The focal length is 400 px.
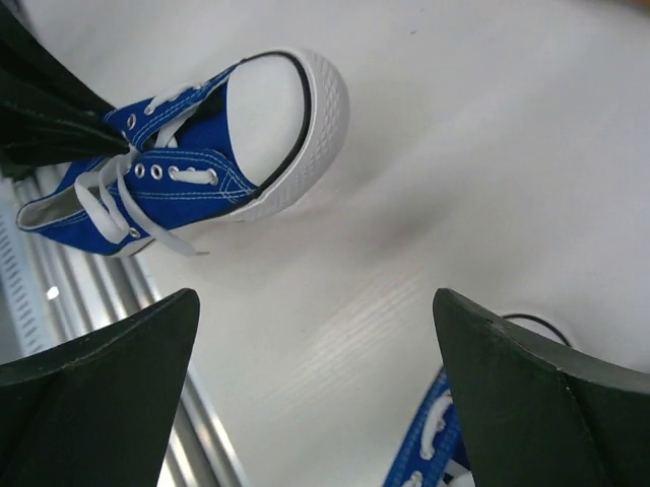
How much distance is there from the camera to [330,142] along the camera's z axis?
0.201 meters

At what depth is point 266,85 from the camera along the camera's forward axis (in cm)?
19.6

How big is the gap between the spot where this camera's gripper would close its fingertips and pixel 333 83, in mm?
110

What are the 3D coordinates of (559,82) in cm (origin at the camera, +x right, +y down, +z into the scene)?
(18.0, -12.6, 30.2)

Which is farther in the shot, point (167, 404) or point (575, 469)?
point (167, 404)

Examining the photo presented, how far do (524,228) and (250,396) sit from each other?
0.248 metres

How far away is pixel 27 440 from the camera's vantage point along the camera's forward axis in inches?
2.45

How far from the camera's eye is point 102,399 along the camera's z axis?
3.27 inches

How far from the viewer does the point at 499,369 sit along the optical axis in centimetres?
9.7

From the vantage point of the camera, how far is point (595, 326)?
0.257 m

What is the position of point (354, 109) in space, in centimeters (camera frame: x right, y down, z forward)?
(2.7, -12.3, 35.6)

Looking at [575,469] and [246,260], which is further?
[246,260]

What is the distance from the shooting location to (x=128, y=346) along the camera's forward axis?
94 millimetres

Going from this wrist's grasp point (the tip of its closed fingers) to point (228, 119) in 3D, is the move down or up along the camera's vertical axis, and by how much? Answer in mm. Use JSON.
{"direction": "up", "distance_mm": 87}

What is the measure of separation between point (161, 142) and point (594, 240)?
0.287 meters

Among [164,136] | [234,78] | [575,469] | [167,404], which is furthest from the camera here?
[164,136]

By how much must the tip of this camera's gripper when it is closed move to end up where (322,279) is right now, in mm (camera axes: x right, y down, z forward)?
(2, 7, 179)

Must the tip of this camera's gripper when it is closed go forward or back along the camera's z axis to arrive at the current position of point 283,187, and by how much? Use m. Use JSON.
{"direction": "forward", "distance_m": 0.058}

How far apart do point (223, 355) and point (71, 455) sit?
10.86 inches

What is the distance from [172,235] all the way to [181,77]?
10.28 inches

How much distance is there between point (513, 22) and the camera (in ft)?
1.068

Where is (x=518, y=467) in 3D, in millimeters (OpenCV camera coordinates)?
(43, 49, 88)

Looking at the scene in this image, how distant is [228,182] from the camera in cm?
21.0

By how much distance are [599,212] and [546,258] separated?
0.155ft

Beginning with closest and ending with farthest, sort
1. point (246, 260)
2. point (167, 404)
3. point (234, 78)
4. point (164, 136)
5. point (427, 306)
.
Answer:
point (167, 404)
point (234, 78)
point (164, 136)
point (427, 306)
point (246, 260)

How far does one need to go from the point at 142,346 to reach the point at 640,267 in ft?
0.974

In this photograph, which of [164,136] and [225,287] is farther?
[225,287]
